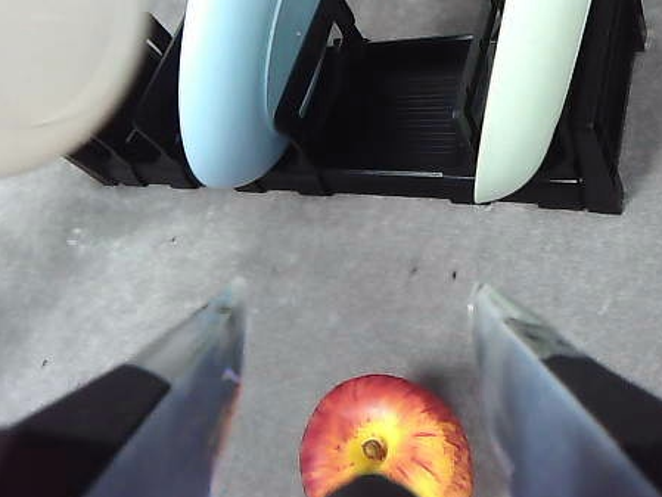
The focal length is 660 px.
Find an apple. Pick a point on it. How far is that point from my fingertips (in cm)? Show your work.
Where the fingertips would meet: pixel (360, 303), depth ≈ 13.4 cm
Apple: pixel (384, 426), depth ≈ 27.5 cm
Forward = object depth − fingertip depth = 27.5 − 13.4 = 14.1 cm
Right of the fingertips ≈ 1.0 cm
Down from the fingertips ≈ 7.8 cm
Total distance = √(forward² + right² + down²) = √(14.1² + 1.0² + 7.8²) = 16.1 cm
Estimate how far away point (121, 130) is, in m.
0.507
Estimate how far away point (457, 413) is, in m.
0.327
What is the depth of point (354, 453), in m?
0.275
